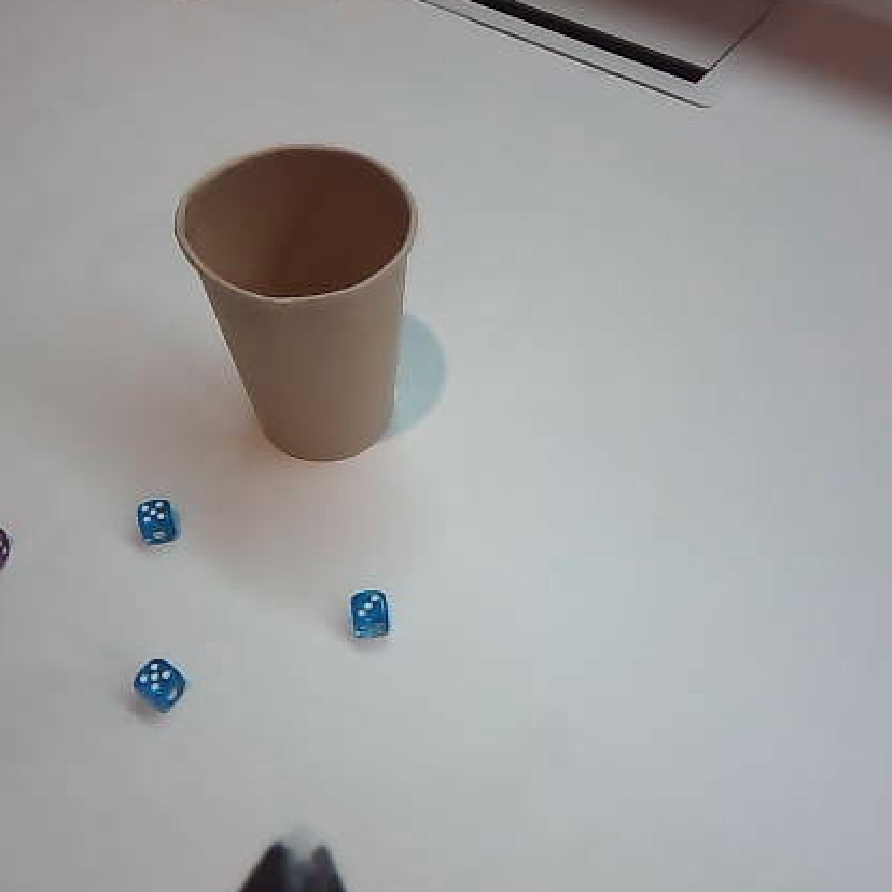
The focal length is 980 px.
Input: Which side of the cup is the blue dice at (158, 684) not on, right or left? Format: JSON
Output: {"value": "right"}
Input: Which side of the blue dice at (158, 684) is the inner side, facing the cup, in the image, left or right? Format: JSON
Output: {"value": "right"}
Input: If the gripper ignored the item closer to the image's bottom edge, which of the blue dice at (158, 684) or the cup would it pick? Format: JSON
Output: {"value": "the cup"}
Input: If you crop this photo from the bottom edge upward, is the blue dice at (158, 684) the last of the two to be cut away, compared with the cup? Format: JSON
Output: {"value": "no"}
